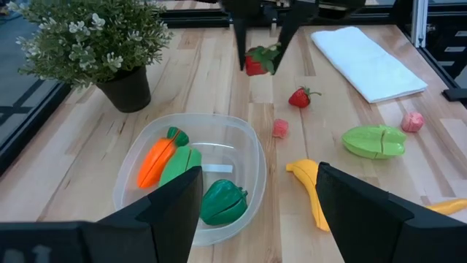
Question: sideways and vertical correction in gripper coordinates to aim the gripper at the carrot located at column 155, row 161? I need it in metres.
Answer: It's 0.11 metres left and 0.08 metres down in the gripper's frame.

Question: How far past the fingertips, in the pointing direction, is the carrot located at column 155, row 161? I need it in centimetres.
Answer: 18 centimetres from the fingertips.

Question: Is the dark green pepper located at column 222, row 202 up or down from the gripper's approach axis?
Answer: Shift down.

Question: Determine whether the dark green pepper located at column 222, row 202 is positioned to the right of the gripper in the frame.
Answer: No.

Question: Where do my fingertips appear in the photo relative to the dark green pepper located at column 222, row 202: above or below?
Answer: In the photo, the fingertips are above the dark green pepper located at column 222, row 202.

